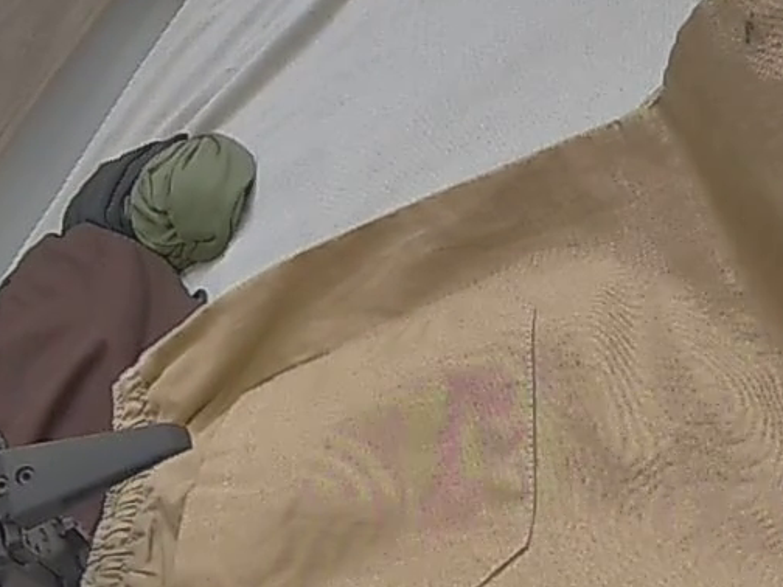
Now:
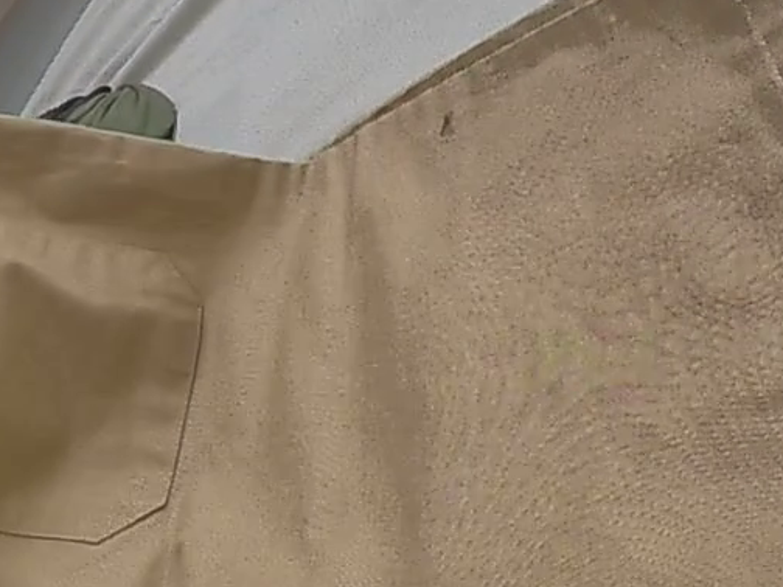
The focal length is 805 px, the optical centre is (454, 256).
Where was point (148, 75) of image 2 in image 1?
[224, 124]
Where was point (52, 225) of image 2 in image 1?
moved
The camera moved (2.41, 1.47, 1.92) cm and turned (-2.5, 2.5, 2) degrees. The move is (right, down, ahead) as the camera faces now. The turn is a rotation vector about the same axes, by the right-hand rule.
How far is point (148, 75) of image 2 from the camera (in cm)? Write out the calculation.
Match in image 1: (224, 124)
Lens distortion: too large to triangulate
Depth by eye ≈ 65.1 cm
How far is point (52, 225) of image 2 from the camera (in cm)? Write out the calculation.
Match in image 1: it moved, so can't triangulate
Depth by eye ≈ 30.6 cm
